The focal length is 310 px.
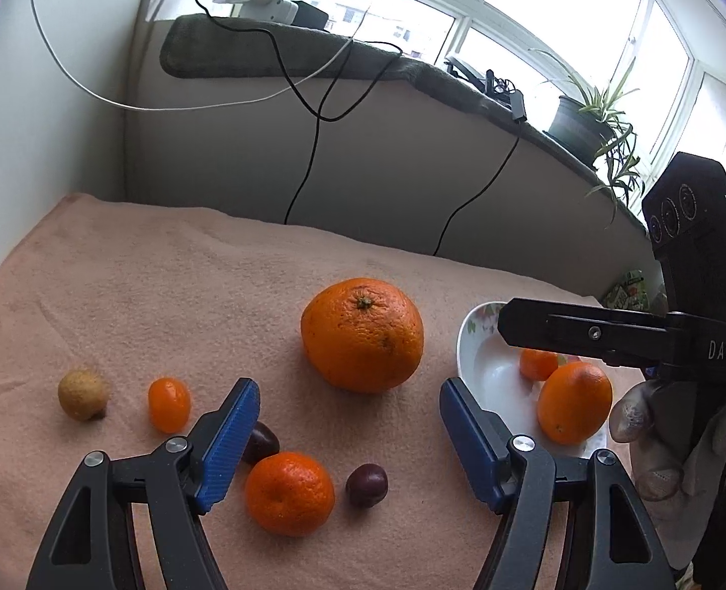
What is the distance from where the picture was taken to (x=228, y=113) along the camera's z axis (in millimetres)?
308

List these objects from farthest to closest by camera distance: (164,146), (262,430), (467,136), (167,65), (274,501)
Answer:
(467,136)
(164,146)
(167,65)
(262,430)
(274,501)

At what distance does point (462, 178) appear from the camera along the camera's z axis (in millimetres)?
419

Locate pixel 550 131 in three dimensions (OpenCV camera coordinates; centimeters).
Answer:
(40.5, -35.0, 50.8)

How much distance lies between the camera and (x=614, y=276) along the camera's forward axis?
688 millimetres

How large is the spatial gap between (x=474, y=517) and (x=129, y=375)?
0.730ft

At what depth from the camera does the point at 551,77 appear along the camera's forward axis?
35.80 inches

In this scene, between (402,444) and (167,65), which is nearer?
(402,444)

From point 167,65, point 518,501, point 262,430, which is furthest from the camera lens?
point 167,65

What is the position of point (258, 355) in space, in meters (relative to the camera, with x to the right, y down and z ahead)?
(-0.065, 0.037, 0.182)

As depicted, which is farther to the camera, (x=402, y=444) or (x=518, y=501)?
(x=402, y=444)

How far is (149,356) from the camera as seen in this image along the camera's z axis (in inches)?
5.90

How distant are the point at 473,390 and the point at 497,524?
97 millimetres

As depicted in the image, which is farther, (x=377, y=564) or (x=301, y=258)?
(x=301, y=258)

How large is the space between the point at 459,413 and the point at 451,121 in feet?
1.280

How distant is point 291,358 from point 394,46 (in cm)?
43.3

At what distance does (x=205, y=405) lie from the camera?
146 millimetres

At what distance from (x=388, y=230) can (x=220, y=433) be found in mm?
420

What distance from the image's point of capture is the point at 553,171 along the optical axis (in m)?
0.431

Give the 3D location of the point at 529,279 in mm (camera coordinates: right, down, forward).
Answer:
(240, -24, 400)

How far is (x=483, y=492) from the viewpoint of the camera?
6.6cm

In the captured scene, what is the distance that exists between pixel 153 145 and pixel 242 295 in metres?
0.301

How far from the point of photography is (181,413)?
0.414ft
